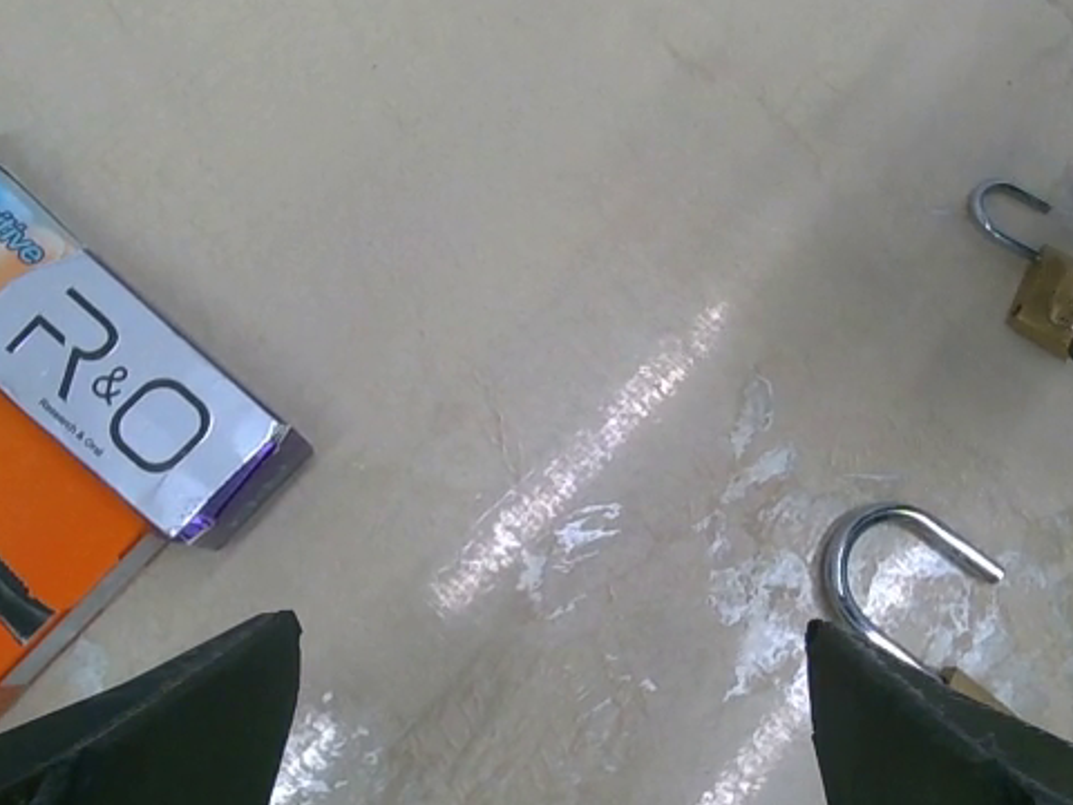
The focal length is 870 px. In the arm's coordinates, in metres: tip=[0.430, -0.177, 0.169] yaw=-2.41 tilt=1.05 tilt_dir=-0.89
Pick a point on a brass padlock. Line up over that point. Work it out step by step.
Brass padlock: at (1062, 291)
Going straight down, the gripper lands at: (527, 658)
Error right in the image ≈ 0.206 m
Error up in the image ≈ 0.140 m
Image right, in the arm's axes = (cos(yaw), sin(yaw)) = (cos(-2.41), sin(-2.41)) = (-0.744, -0.668)
Image up, in the arm's axes = (-sin(yaw), cos(yaw)) = (0.668, -0.744)
Move = error right × image right + error up × image up = 0.206 × (-0.744, -0.668) + 0.140 × (0.668, -0.744) = (-0.060, -0.242) m
Goal = tip + move = (0.430, -0.177) + (-0.060, -0.242) = (0.370, -0.419) m
Distance to move = √((-0.060)² + (-0.242)²) = 0.249 m
Lined up to begin with (within 0.02 m)? 0.249 ≥ 0.02, so no
